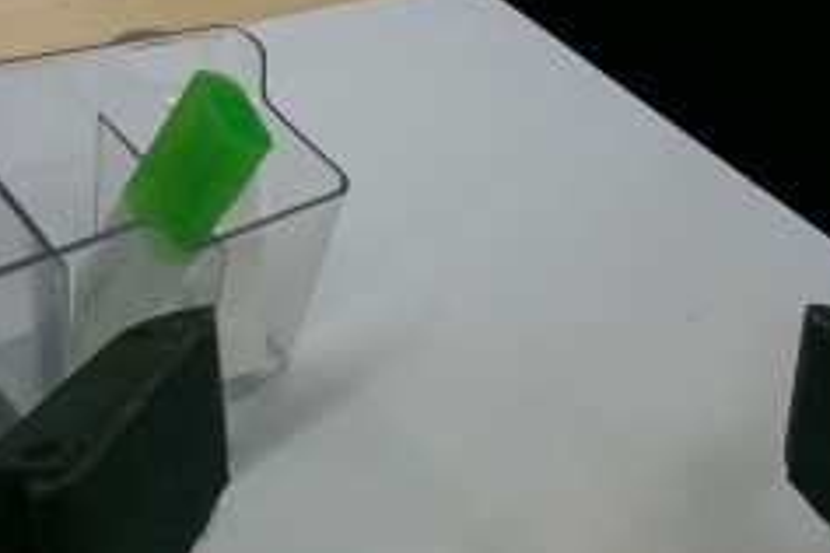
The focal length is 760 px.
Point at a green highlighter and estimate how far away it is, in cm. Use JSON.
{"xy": [215, 141], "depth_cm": 16.5}
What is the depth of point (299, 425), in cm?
25.9
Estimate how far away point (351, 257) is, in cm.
32.2
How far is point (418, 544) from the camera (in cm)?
24.4
